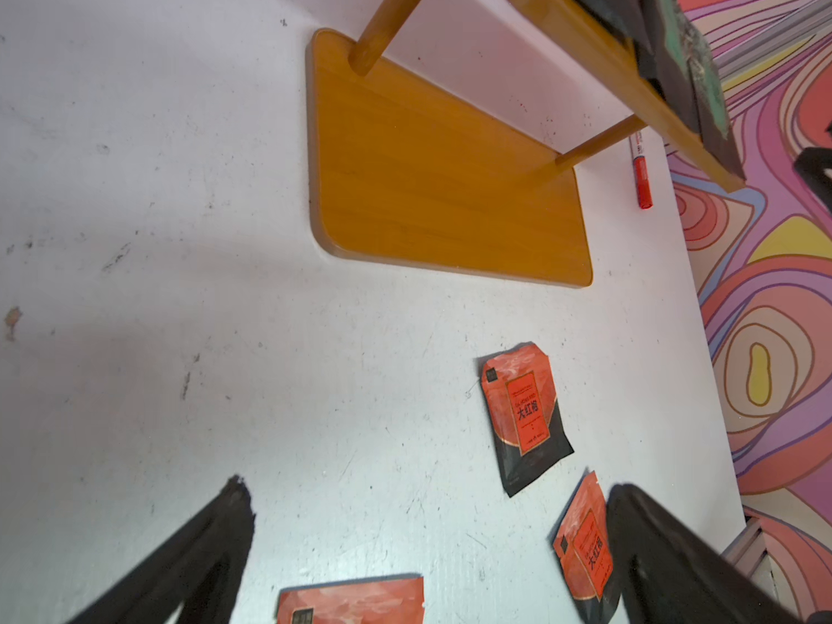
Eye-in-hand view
Prompt: Figure out the three-component gripper-frame offset to the orange bag near (355, 606).
Response: Looks like 0.035 m to the left, 0.113 m down and 0.032 m forward.

